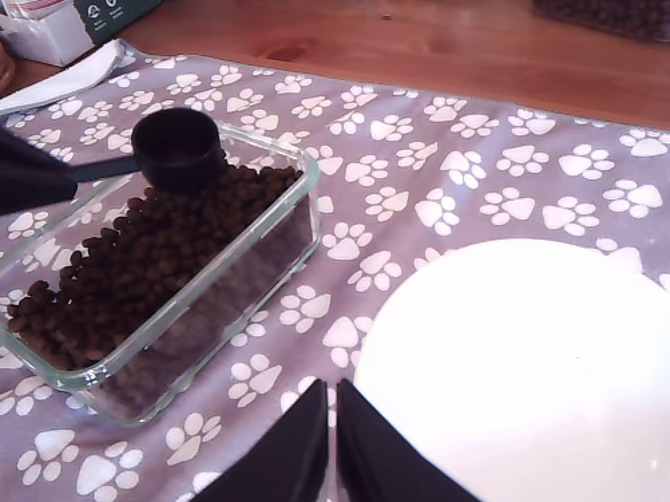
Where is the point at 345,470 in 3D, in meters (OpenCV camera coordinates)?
(0.002, 0.039, 0.106)

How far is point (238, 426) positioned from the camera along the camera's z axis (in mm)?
299

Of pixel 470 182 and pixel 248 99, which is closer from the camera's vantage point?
pixel 470 182

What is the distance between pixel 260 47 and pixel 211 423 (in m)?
0.42

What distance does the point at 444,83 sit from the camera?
1.657 feet

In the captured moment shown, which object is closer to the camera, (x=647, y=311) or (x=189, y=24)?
(x=647, y=311)

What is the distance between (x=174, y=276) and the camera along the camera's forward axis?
0.34m

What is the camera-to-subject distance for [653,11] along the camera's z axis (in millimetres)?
476

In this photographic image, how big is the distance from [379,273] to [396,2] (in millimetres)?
382

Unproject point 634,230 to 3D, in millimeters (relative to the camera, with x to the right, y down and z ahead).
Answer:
(172, -11, 354)

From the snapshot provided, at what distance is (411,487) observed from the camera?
85 mm

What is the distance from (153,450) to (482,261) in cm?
19.0

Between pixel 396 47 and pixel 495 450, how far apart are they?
41.8cm

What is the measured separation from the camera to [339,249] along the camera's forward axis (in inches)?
15.16

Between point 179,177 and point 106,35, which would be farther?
point 106,35

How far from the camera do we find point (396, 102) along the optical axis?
0.49 m

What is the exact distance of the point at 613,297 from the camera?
236mm
